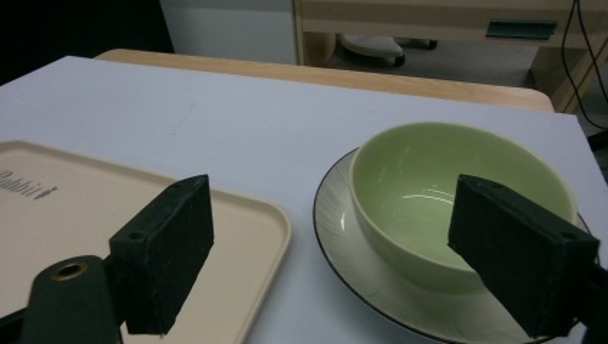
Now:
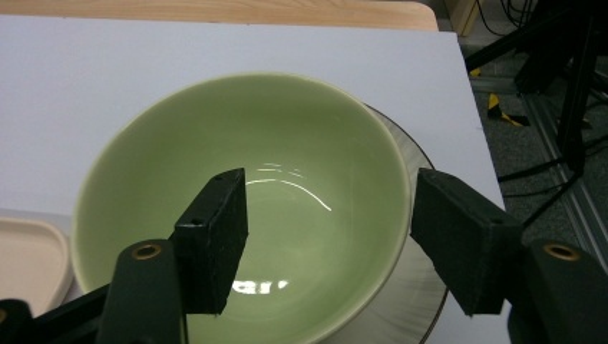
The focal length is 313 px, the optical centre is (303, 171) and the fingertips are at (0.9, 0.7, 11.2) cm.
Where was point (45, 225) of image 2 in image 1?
[273, 206]
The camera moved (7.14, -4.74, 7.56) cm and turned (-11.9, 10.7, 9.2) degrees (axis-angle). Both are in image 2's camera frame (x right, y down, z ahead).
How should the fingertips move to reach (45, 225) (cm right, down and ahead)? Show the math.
Same point in image 1: (273, 206)
Lens distortion: small
Without the rotation = (273, 206) rotated by (11.9, -10.7, -9.2) degrees = (213, 150)
Disparity in x = 213 - 45 = 168 px
Pixels from centre = 213 - 303 = -90 px
Depth = (focal length * move right - pixels from centre * move ahead) / disparity = (313 * 7.14 - (-90) * 7.56) / 168 = (2234.82 - (-680.4)) / 168 = 2915.22 / 168 = 17.4 cm
Right of the camera ~ -14.6 cm
Down from the camera ~ 3.0 cm
Offset = (right, down, depth) - fingertips = (-14.6, 3.0, 17.4) - (0.9, 0.7, 11.2) = (-15.5, 2.3, 6.2) cm
Would the fingertips close on that exact spot? no
